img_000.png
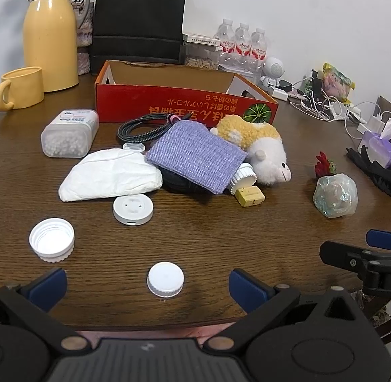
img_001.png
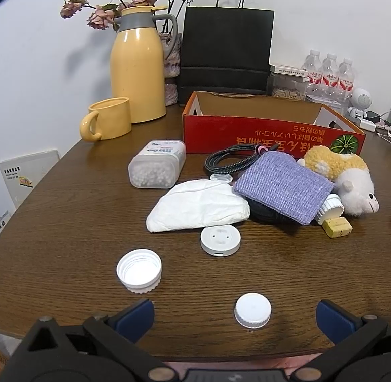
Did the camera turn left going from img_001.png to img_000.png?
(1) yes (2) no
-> 2
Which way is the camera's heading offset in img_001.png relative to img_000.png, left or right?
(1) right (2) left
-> 2
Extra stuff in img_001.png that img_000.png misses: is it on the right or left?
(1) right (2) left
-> 2
